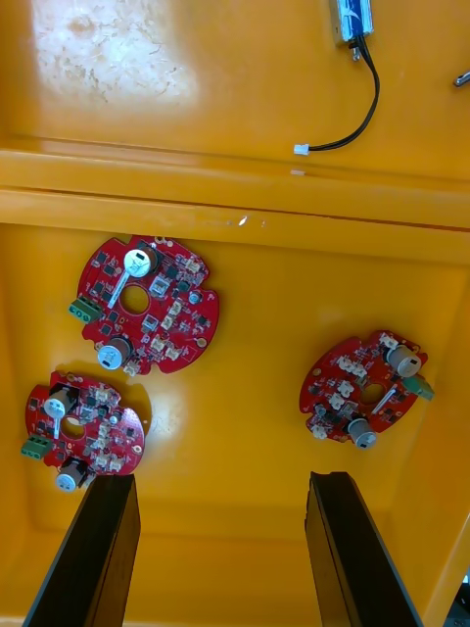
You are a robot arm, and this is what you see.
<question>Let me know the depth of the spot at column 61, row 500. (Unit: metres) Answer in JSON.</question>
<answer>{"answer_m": 0.314}</answer>
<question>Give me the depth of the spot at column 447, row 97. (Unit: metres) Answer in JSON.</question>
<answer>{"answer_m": 0.210}</answer>
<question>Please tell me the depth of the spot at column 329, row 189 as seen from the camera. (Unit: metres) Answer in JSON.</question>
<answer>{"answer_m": 0.165}</answer>
